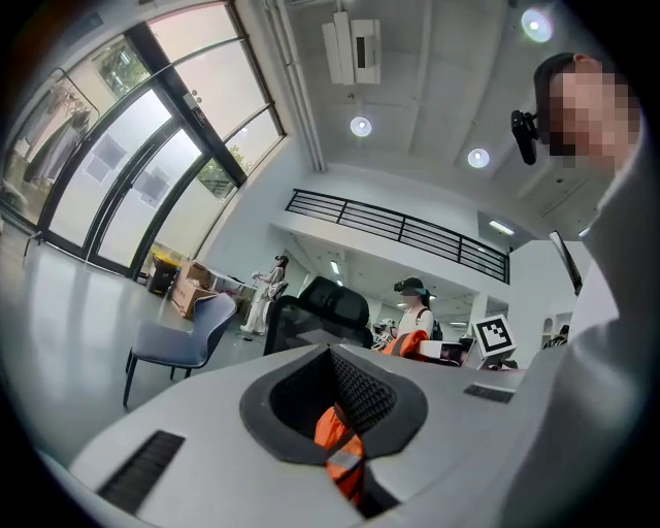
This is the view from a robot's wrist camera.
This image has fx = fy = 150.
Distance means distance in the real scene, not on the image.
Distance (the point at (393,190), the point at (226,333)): 4.9 meters.
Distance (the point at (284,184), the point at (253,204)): 1.2 meters.
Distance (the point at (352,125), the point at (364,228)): 2.6 meters.
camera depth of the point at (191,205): 2.1 meters.
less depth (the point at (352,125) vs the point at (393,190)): The point at (352,125).
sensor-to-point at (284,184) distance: 3.8 meters.
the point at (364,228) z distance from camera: 3.7 meters.
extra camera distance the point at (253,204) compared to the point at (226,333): 1.1 meters.
